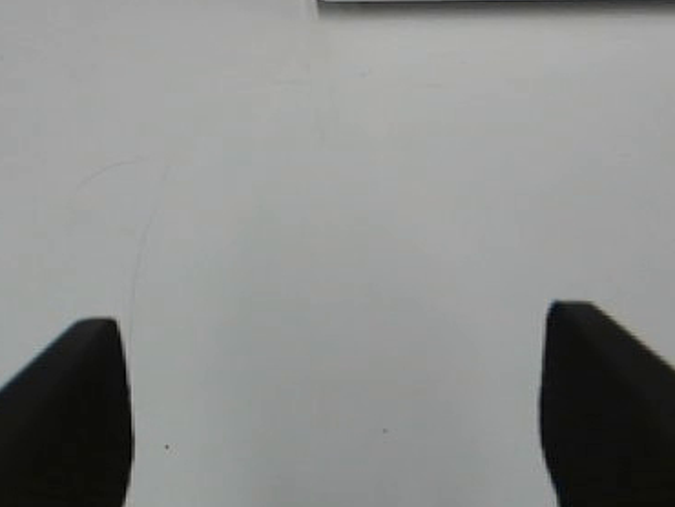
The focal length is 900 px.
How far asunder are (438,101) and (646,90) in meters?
0.116

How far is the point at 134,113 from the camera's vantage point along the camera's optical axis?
1.574 feet

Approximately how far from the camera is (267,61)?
0.504m

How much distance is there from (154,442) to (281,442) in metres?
0.052

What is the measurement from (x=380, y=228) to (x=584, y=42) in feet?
0.595

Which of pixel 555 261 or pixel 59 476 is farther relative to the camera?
pixel 555 261

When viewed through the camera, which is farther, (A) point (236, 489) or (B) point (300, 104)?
(B) point (300, 104)

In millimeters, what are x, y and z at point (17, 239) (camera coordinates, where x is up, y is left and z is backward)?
(7, 153, -433)

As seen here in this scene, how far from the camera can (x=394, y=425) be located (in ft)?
1.253

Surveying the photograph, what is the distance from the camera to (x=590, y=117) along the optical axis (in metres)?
0.481

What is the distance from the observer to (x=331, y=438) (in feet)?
1.242

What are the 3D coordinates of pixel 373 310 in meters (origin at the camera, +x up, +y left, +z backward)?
(-0.026, -0.016, -0.412)

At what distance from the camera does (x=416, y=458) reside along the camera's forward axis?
1.228ft

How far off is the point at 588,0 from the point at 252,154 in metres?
0.231

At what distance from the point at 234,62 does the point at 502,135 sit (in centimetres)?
15.6

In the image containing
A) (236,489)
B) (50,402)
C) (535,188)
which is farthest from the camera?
(535,188)

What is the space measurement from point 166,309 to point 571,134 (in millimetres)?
229

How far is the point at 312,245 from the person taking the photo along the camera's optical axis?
433mm

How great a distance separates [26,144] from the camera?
1.531ft

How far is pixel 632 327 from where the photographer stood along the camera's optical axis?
409 millimetres

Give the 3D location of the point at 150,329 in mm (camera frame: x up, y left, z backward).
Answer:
(-33, 83, -407)

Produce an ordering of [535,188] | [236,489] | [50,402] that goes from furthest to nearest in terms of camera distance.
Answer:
[535,188], [236,489], [50,402]

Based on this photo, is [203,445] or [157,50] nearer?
[203,445]
